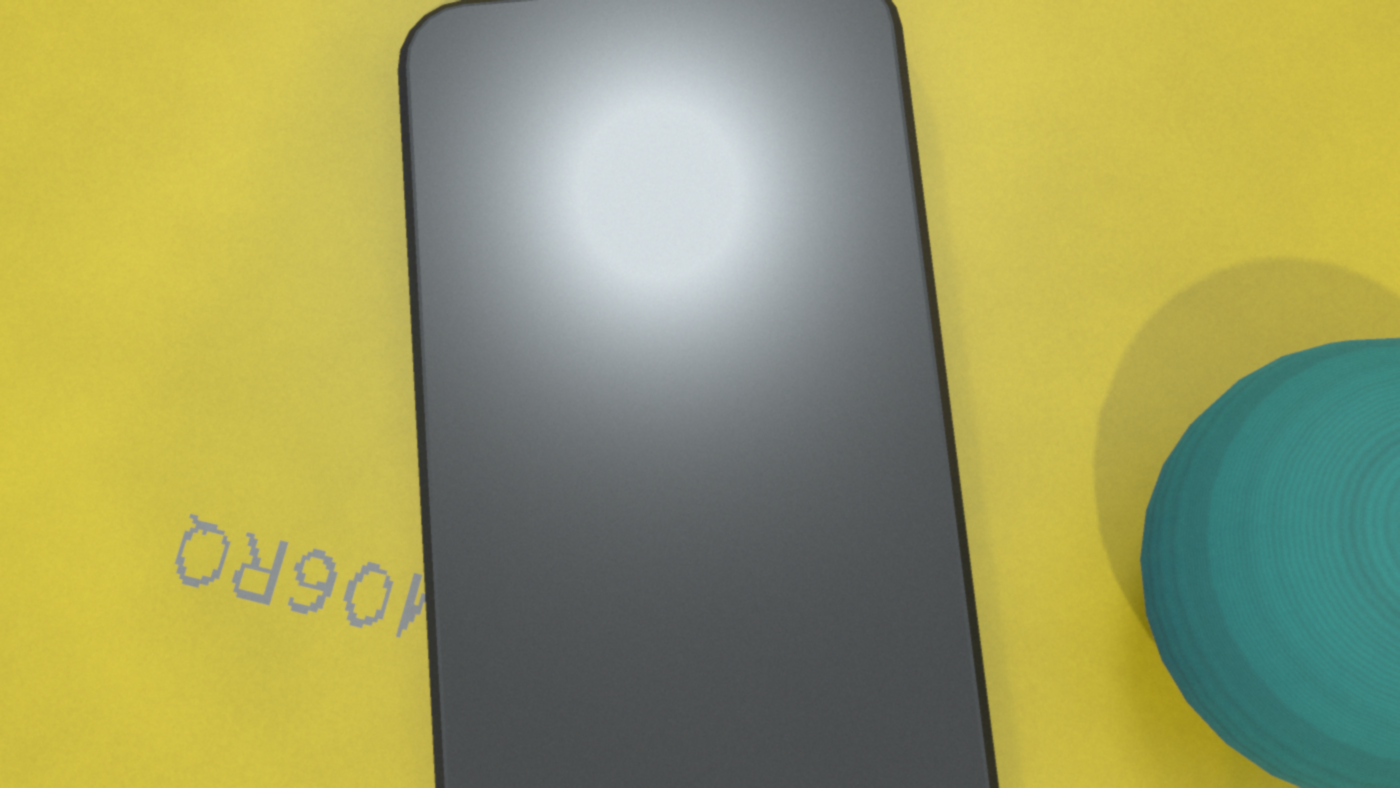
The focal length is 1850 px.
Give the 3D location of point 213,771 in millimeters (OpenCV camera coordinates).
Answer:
(-66, 51, 251)

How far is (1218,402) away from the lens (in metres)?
0.228

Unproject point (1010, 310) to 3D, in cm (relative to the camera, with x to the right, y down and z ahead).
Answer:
(4.5, -1.2, 26.6)

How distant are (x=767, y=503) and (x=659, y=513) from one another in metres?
0.015

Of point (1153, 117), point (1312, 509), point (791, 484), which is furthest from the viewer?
point (1153, 117)

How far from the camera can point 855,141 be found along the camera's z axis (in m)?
0.264

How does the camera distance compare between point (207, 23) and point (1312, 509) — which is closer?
point (1312, 509)

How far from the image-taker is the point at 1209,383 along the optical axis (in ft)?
0.862

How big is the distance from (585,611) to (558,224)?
5.5cm

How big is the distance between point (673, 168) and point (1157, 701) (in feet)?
0.327

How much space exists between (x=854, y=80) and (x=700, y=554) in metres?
0.072

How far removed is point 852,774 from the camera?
9.51 inches

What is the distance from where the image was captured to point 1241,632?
0.689 ft

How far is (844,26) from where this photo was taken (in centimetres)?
26.8

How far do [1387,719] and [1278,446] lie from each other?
3.2 centimetres

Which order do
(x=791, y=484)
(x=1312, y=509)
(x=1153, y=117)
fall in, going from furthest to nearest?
1. (x=1153, y=117)
2. (x=791, y=484)
3. (x=1312, y=509)

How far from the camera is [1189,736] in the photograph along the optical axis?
0.251 m

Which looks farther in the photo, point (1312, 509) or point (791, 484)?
point (791, 484)

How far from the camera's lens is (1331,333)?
0.868ft

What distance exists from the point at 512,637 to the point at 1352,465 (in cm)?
10.8

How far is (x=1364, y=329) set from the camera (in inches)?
10.42

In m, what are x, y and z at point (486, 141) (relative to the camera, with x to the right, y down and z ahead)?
(-0.030, -0.036, 0.264)
